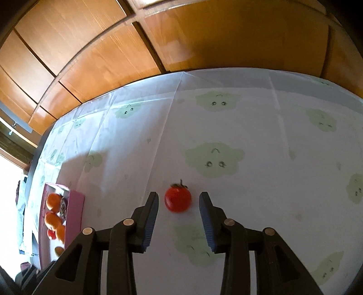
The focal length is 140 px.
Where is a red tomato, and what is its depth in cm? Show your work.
Pixel: (177, 199)
Edge pixels: (170, 185), (184, 211)
Apparent size = √((184 - 170)² + (211 - 185)²) = 30 px
Actual size ≈ 3.0 cm
Distance = focal length × actual size / apparent size = 140 × 3.0 / 30 = 14.0 cm
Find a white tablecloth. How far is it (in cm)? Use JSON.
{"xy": [260, 141], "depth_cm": 14.4}
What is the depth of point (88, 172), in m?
0.214
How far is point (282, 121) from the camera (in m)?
0.142
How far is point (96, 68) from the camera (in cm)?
27.1
